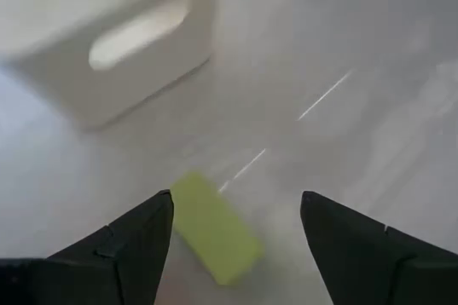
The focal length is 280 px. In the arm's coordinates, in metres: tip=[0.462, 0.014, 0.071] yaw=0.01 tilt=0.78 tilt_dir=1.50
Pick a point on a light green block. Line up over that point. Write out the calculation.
Light green block: at (215, 227)
Going straight down, the gripper lands at: (226, 224)
Gap right in the image ≈ -0.006 m
Gap up in the image ≈ -0.002 m
Image right, in the arm's axes = (cos(yaw), sin(yaw)) = (cos(0.01), sin(0.01)) = (1.000, 0.010)
Image up, in the arm's axes = (-sin(yaw), cos(yaw)) = (-0.010, 1.000)
Move = gap right × image right + gap up × image up = -0.006 × (1.000, 0.010) + (-0.002) × (-0.010, 1.000) = (-0.006, -0.002) m
Goal = tip + move = (0.462, 0.014) + (-0.006, -0.002) = (0.456, 0.012) m
Length of the move = √((-0.006)² + (-0.002)²) = 0.006 m
Lined up before moving (within 0.02 m)? 0.006 < 0.02, so yes
